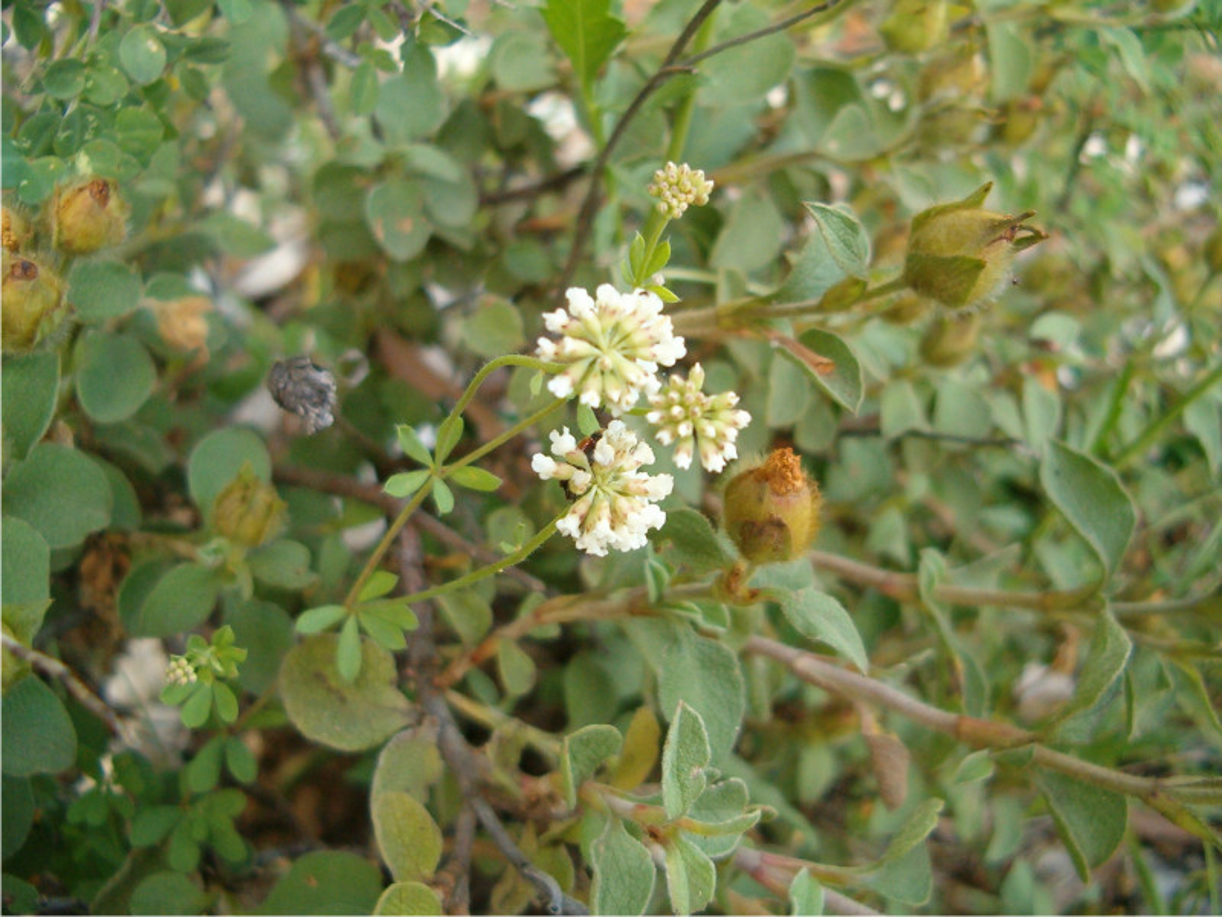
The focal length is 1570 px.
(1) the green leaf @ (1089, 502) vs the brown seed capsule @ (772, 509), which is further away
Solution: the green leaf
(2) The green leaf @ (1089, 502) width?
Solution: approx. 0.8 cm
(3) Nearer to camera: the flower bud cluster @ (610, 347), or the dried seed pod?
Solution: the flower bud cluster
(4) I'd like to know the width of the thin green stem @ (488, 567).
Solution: approx. 0.1 cm
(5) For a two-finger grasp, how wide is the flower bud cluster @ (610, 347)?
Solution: approx. 1.2 cm
